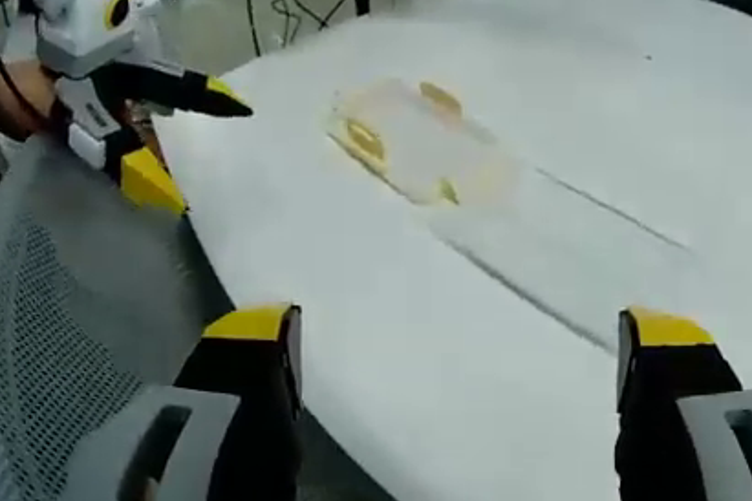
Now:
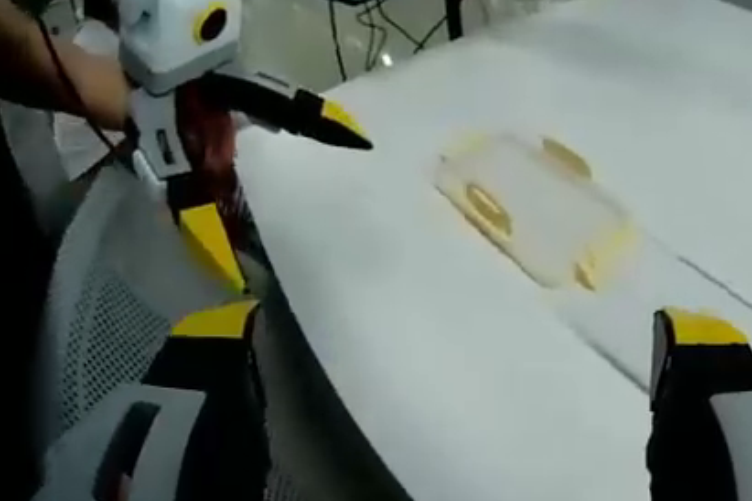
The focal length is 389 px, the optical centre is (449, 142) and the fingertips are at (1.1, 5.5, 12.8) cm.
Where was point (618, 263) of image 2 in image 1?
[486, 183]
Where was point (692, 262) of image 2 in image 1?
[573, 186]
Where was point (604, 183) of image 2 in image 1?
[478, 120]
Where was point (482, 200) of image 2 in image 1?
[359, 132]
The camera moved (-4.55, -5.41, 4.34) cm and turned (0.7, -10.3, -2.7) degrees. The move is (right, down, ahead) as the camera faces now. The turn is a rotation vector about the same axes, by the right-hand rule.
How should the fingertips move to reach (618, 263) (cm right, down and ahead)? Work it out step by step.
Match in image 1: (486, 183)
Lens distortion: too large to triangulate
Depth ≈ 27.4 cm
Right of the camera ≈ 13.3 cm
Down from the camera ≈ 9.5 cm
Offset = (right, down, depth) - fingertips = (13.3, 9.5, 27.4) - (1.1, 5.5, 12.8) = (12.2, 4.0, 14.6) cm
Between the fingers? no
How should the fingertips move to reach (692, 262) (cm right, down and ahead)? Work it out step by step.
Match in image 1: (573, 186)
Lens distortion: too large to triangulate
Depth ≈ 25.9 cm
Right of the camera ≈ 19.7 cm
Down from the camera ≈ 9.7 cm
Offset = (right, down, depth) - fingertips = (19.7, 9.7, 25.9) - (1.1, 5.5, 12.8) = (18.6, 4.2, 13.1) cm
Between the fingers? no
